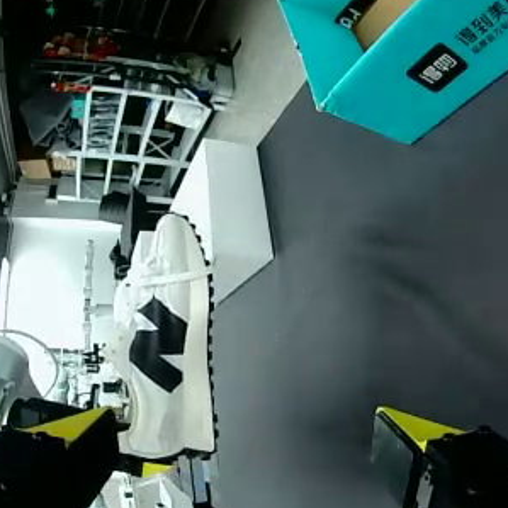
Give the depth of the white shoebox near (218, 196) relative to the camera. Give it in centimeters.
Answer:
approximately 74.4 cm
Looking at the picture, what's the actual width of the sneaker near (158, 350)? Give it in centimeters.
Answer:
approximately 10.0 cm
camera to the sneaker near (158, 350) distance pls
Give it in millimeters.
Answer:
approximately 357 mm
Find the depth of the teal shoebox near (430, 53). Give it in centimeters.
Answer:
approximately 26.7 cm
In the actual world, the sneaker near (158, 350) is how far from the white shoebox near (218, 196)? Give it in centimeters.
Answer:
approximately 46.5 cm
